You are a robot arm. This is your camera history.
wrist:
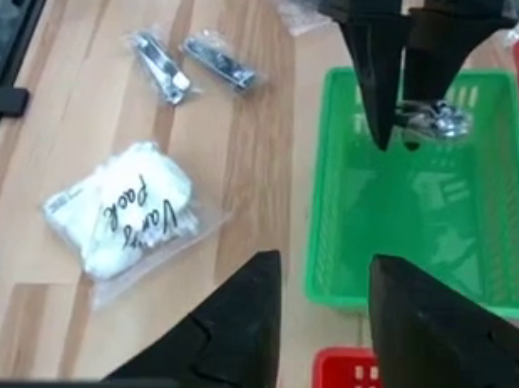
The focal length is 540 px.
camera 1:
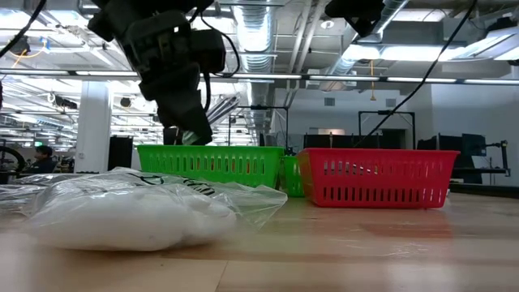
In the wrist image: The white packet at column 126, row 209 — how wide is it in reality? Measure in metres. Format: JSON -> {"value_m": 0.081}
